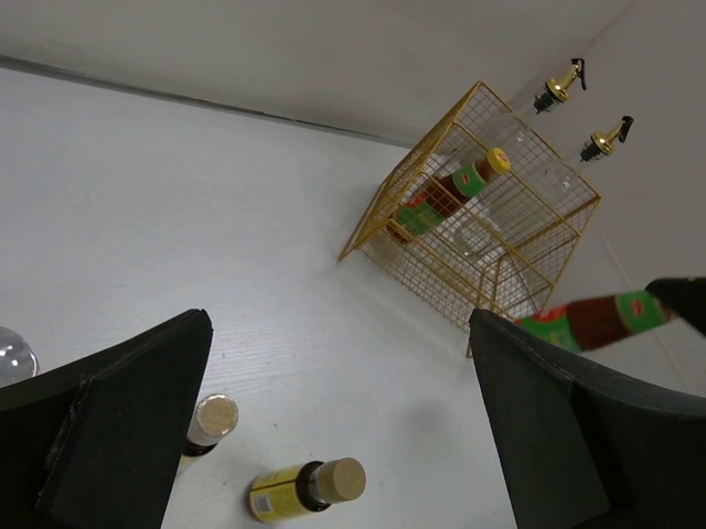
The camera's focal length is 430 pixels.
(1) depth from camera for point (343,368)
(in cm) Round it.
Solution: 53 cm.
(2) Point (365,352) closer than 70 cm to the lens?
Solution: Yes.
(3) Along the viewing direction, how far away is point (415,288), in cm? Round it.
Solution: 67 cm.
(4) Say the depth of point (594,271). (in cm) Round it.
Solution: 82 cm.
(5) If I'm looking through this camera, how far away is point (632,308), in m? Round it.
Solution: 0.39 m.
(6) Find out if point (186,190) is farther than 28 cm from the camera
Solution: Yes.
